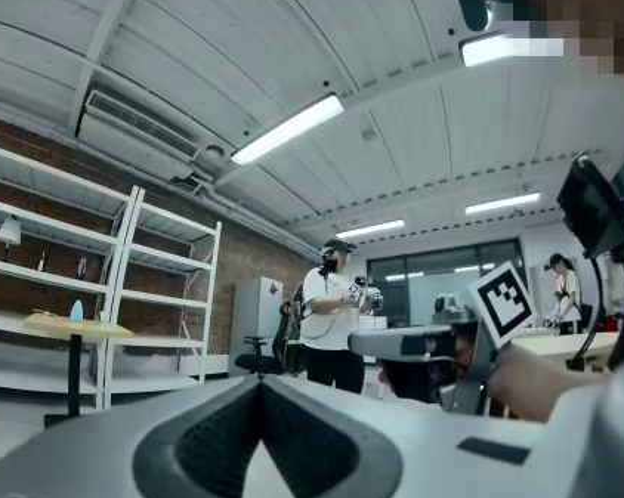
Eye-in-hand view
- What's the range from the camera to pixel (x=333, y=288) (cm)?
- 182cm from the camera.
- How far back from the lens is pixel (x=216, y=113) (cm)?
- 200cm or so.
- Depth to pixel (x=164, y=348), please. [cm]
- Depth: 211cm.
